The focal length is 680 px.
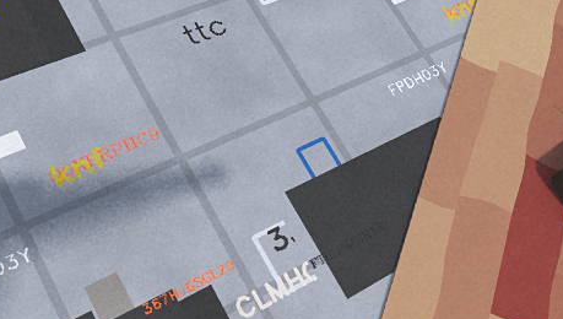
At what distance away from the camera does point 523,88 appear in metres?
0.300

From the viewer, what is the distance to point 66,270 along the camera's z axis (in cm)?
24.3

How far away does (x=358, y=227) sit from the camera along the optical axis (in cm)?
26.4

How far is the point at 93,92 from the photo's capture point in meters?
0.271

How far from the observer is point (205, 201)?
260 mm
